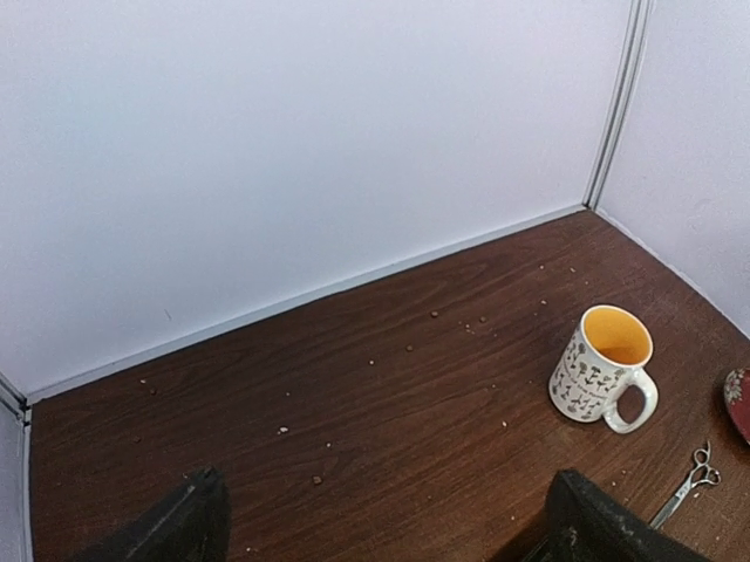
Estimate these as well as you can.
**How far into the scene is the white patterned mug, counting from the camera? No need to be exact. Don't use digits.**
three hundred seventy-five millimetres

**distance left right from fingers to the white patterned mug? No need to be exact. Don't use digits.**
two hundred twenty-three millimetres to the right

